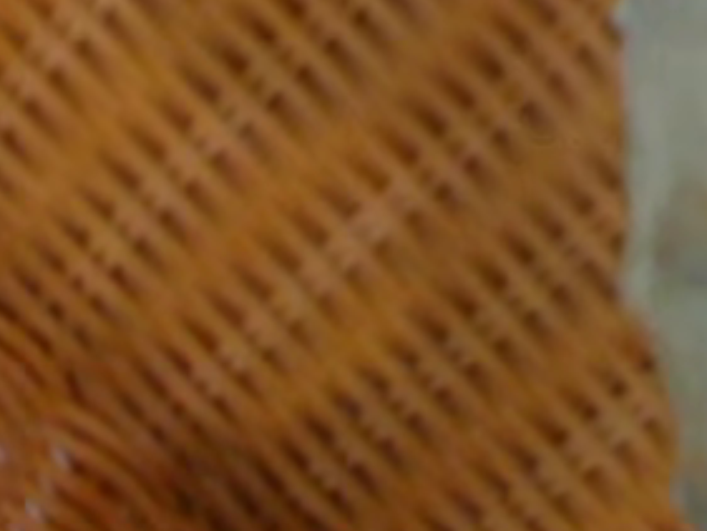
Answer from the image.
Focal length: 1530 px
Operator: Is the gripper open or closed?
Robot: No gripper can be made out in this photo, so there's no telling whether it is open or closed.
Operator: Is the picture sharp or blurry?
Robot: The picture is blurry, with soft edges and little fine detail.
Operator: Guess how far point (169, 356) is from the lens. [m] Just the number.
Robot: 0.224
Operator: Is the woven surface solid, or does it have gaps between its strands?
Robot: It has rows of small dark gaps between its strands.
